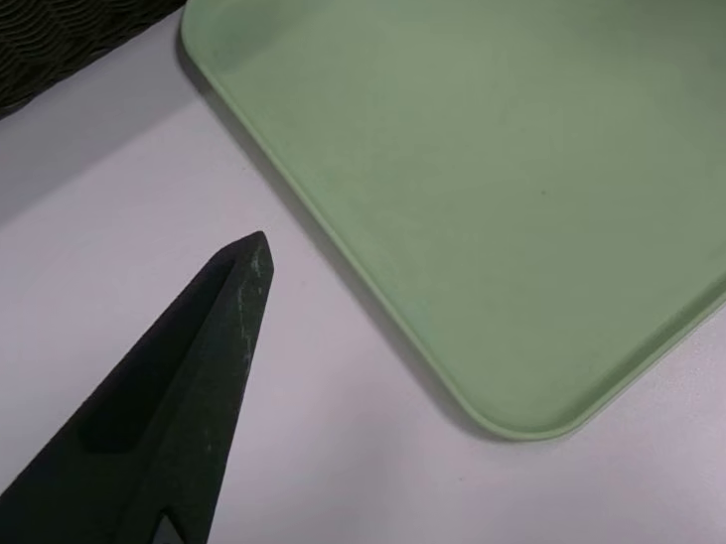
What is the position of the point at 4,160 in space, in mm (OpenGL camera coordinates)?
(-163, 51, -322)

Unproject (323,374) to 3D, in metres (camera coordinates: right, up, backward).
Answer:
(-0.015, -0.043, -0.273)

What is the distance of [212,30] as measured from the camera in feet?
1.069

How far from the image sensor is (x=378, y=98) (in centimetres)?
30.5

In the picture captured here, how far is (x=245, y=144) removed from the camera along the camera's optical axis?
0.309 meters

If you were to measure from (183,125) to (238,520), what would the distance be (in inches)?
7.04

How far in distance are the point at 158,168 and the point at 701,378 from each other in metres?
0.259

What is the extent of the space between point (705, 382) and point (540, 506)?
0.087m

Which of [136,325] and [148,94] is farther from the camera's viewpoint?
[148,94]

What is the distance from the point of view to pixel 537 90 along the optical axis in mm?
296

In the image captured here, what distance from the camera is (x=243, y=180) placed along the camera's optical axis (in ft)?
0.996

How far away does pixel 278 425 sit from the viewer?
26.9 cm

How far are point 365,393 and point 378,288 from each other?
45 mm

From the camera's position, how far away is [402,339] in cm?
27.3

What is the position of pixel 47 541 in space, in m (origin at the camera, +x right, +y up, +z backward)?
(-0.031, -0.027, -0.069)

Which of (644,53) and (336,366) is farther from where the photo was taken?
(644,53)

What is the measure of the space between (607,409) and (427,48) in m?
0.189

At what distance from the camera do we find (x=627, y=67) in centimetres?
29.4

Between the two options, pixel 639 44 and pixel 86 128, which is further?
pixel 86 128

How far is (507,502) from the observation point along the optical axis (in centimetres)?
24.8

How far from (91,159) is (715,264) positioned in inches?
11.28

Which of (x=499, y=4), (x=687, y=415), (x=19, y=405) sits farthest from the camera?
(x=499, y=4)

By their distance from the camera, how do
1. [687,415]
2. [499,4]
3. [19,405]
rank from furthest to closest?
[499,4]
[19,405]
[687,415]
